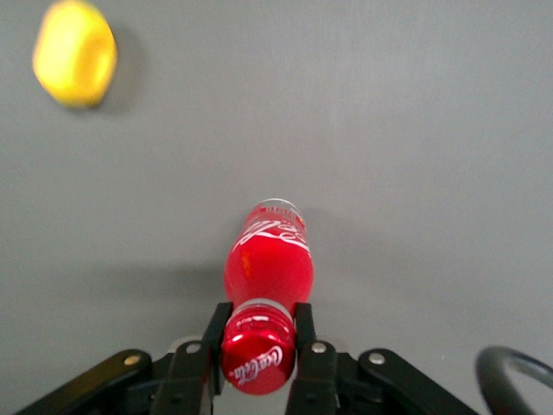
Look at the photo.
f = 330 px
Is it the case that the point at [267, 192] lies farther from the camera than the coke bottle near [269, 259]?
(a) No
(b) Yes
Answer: b
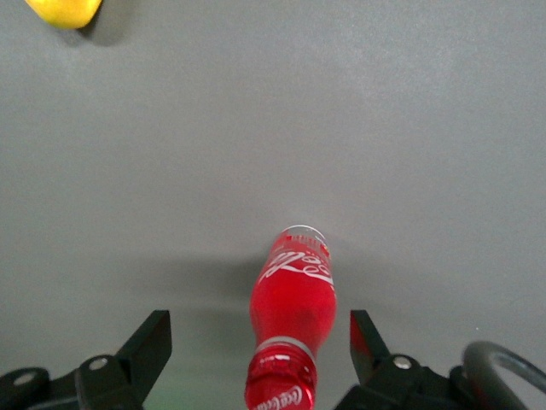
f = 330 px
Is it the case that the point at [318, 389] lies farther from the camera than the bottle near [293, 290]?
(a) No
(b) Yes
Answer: b
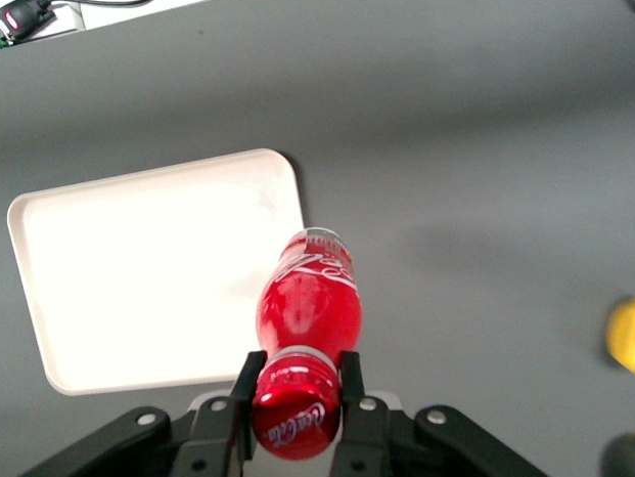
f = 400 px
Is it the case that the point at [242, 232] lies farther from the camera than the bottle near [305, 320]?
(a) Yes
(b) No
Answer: a
